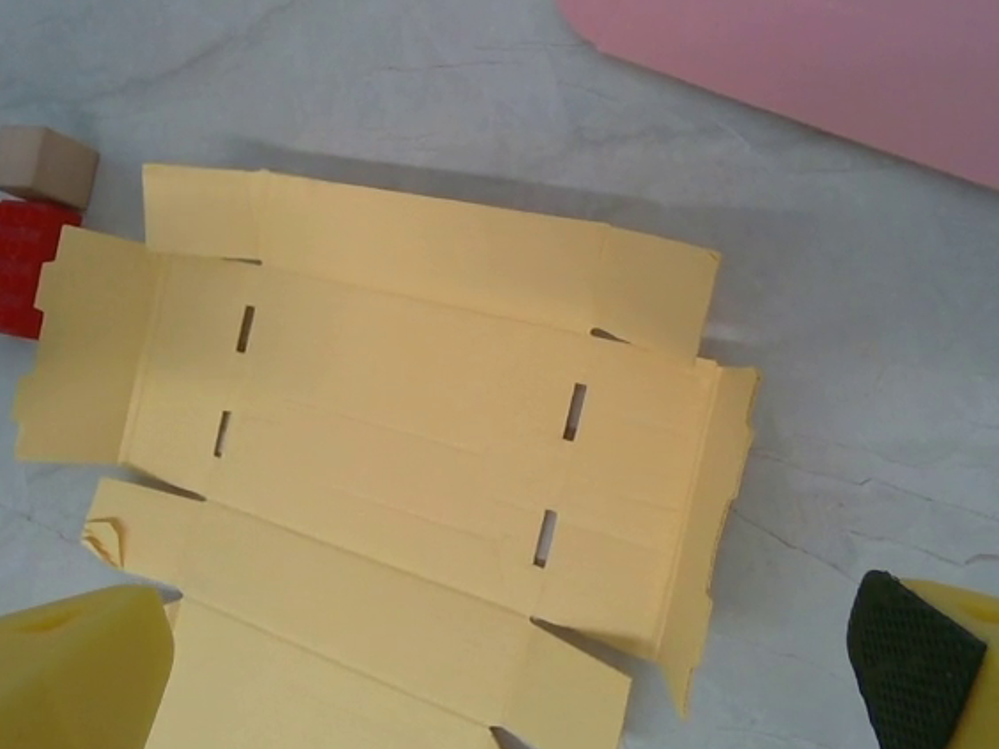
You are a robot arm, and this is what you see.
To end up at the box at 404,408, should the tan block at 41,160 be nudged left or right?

Right

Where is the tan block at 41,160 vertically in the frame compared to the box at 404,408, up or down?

Up

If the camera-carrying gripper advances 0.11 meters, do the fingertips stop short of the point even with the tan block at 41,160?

Yep

